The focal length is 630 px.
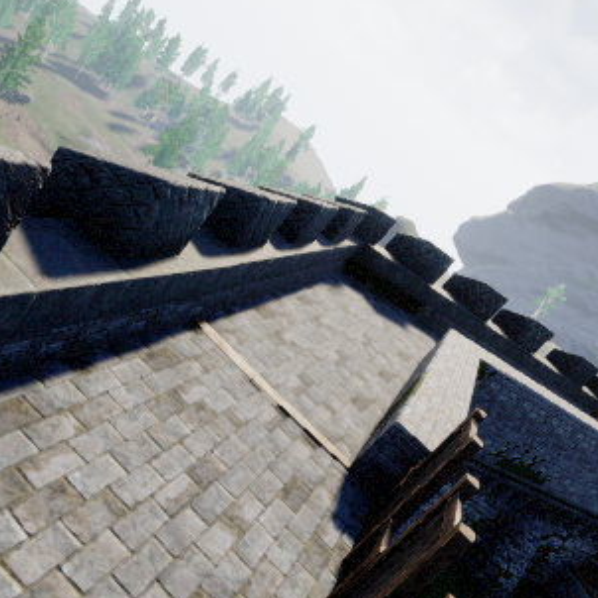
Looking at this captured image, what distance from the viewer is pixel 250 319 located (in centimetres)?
1051

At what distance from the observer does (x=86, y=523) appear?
4.87 metres

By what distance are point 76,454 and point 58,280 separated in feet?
4.94

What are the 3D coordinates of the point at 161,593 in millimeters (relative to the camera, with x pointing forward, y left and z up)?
(4829, 1073, -2282)

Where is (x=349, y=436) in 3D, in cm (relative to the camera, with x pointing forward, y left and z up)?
(951, -74, -209)

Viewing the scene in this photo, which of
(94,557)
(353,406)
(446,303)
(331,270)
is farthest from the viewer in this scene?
(446,303)

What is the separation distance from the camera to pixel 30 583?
13.7 feet

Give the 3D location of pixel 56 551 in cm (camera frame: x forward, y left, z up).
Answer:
(448, 175, -183)

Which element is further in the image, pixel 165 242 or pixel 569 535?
pixel 569 535

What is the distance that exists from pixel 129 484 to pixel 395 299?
14.5m

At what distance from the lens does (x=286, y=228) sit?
11.8m

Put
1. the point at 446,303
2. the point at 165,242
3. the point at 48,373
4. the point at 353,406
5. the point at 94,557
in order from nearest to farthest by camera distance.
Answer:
1. the point at 94,557
2. the point at 48,373
3. the point at 165,242
4. the point at 353,406
5. the point at 446,303

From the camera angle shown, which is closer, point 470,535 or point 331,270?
point 470,535

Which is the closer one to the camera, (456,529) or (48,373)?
(456,529)

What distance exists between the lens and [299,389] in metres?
9.66

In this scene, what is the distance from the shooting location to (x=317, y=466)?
26.4 feet

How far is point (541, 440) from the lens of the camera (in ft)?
60.9

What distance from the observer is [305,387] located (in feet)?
32.4

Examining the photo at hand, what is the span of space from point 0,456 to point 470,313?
57.7 ft

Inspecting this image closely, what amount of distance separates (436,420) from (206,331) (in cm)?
360

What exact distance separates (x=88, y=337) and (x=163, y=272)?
1.07 metres

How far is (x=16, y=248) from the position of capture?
5244 millimetres

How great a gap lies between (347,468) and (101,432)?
3807 mm
